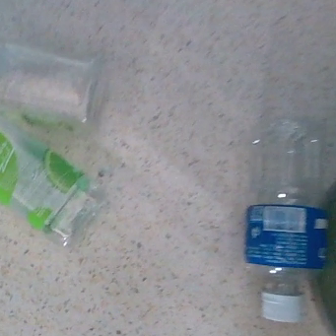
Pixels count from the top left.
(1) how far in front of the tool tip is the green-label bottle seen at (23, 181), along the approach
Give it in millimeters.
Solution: 183 mm
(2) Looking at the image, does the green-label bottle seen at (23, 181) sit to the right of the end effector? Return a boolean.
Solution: false
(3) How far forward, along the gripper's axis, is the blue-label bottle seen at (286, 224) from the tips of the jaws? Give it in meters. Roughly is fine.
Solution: 0.17 m
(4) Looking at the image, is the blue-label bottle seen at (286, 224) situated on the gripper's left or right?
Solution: right
